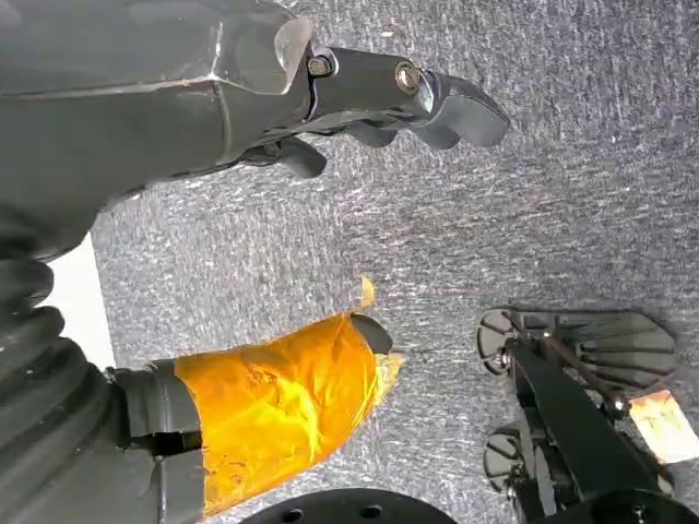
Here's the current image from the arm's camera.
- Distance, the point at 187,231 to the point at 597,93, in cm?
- ~74.2 cm
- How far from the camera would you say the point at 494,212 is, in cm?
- ~56.8 cm
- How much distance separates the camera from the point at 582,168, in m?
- ~0.501 m
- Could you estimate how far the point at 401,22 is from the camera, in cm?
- ~60.4 cm
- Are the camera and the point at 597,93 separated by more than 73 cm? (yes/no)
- no
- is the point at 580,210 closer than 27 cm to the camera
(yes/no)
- no
